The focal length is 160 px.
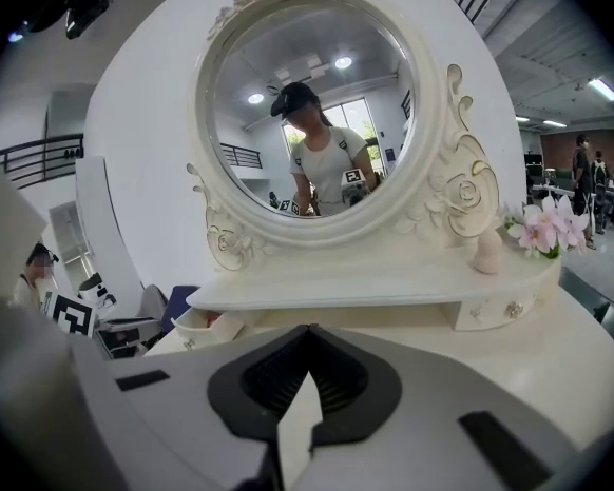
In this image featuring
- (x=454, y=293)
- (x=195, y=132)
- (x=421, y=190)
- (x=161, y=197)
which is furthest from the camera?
(x=161, y=197)

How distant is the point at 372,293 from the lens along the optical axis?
0.201 meters

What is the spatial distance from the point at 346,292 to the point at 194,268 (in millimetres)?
590

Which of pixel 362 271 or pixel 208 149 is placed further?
pixel 208 149

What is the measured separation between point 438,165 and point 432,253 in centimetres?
15.2

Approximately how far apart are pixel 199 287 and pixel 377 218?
68.4 cm

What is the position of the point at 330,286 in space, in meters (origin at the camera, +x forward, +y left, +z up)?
(0.251, -0.038, -0.066)

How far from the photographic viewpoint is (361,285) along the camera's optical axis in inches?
9.00

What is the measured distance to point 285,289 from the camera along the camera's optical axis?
0.279 metres

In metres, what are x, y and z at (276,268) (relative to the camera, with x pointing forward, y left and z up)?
(0.368, 0.071, -0.053)

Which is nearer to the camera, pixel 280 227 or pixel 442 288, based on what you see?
pixel 442 288

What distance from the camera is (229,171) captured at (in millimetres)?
341

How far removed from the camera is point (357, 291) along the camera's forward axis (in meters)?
0.218

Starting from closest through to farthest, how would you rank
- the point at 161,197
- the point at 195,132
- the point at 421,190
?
the point at 421,190 < the point at 195,132 < the point at 161,197

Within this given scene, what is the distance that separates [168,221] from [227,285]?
411 millimetres

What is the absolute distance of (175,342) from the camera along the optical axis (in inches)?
12.59

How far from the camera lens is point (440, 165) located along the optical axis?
19.8 cm

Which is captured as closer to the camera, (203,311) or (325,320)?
(325,320)

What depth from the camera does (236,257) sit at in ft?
1.282

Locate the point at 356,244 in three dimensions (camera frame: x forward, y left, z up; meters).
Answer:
(0.292, -0.092, 0.001)

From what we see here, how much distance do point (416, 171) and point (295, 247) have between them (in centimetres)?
25.9

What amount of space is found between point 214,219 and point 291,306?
303 millimetres

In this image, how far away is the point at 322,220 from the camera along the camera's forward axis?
0.289 metres
